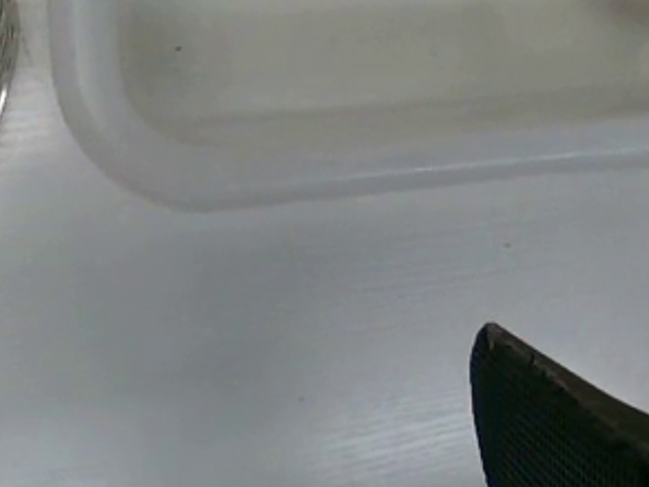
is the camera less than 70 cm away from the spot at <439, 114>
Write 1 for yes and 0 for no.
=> 1
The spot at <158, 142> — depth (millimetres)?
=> 248 mm
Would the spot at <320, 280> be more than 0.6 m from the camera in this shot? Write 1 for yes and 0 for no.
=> 0
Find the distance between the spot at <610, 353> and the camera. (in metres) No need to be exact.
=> 0.45 m
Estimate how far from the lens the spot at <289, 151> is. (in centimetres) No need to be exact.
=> 26 cm
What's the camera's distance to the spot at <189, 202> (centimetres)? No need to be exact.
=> 26 cm
